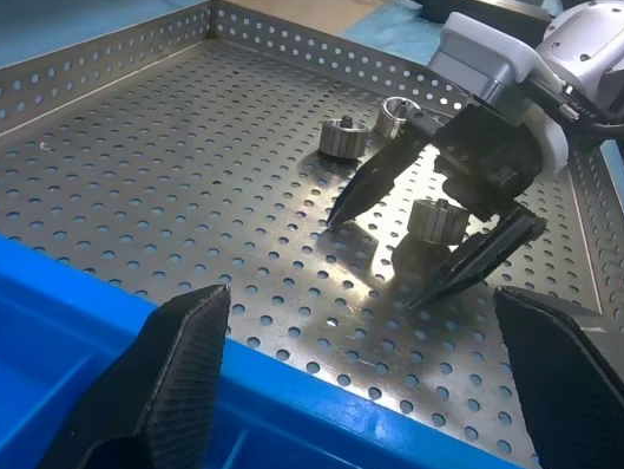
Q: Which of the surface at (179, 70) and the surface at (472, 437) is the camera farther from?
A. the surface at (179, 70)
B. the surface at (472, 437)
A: A
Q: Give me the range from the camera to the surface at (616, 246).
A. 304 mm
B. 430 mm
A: A
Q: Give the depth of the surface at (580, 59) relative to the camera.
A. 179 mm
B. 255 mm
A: B
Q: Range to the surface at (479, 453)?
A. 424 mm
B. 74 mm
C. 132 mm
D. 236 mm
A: C
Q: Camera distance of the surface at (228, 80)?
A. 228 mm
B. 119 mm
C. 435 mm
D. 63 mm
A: C
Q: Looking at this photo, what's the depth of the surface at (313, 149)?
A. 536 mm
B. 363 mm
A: B
